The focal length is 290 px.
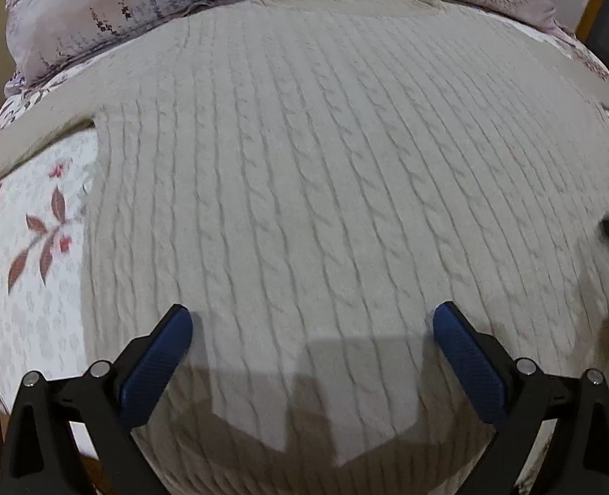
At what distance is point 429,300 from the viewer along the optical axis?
0.118m

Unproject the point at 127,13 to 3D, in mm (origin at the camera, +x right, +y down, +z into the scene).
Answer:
(-222, -278, 216)

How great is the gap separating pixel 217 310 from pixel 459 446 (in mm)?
124

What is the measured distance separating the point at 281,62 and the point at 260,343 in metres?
0.194

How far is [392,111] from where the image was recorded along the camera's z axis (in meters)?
0.164

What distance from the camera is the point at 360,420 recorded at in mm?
101

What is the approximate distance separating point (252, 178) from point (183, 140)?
58mm

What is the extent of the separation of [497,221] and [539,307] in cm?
5.3

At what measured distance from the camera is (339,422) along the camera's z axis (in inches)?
4.00

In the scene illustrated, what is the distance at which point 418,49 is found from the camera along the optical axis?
0.199 m

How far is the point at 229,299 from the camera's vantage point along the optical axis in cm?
12.2

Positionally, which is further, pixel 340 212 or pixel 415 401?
pixel 340 212

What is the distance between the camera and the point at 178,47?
0.691 feet

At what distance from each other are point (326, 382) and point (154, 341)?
67 mm

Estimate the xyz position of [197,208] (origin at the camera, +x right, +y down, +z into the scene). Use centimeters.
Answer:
(-5.4, -1.9, 14.0)

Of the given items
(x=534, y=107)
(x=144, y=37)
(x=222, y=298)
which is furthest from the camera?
(x=144, y=37)

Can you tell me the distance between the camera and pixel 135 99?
180 mm

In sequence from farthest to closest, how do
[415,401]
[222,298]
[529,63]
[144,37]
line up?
[144,37] → [529,63] → [222,298] → [415,401]

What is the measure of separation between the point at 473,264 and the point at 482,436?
84 mm

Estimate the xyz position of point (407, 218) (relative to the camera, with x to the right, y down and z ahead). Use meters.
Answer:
(0.050, -0.014, 0.134)

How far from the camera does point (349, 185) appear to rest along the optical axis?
0.143 meters

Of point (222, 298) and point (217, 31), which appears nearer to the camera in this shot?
point (222, 298)
